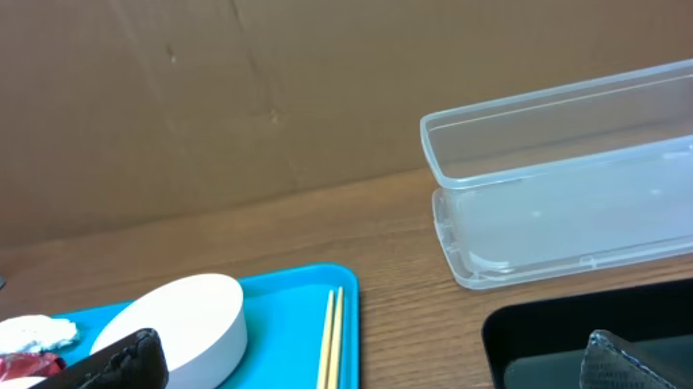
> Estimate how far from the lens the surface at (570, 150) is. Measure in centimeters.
around 49.5cm
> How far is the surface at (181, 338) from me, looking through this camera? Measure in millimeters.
around 378mm
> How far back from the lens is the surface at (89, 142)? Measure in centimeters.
around 64.3cm
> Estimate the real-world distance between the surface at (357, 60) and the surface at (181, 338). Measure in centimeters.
around 38.5cm
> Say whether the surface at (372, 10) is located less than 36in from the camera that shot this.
yep
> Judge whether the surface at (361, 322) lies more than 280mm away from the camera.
yep
